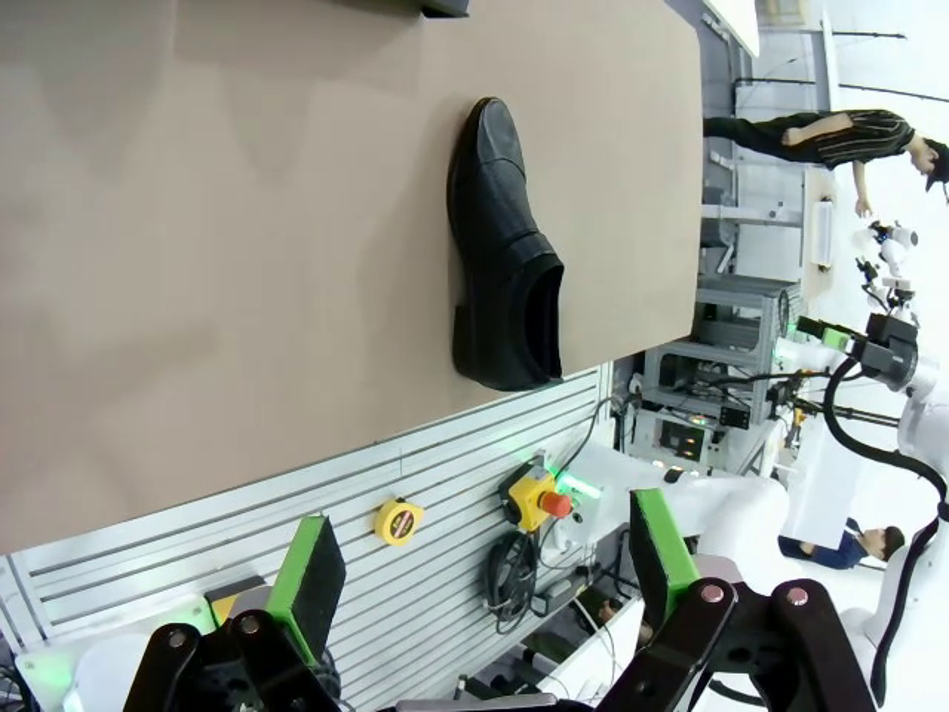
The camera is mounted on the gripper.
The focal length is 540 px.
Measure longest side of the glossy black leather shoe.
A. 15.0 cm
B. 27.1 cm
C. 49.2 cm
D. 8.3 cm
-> B.
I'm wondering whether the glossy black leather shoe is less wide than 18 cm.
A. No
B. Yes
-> B.
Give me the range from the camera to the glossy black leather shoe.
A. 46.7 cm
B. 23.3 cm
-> A.
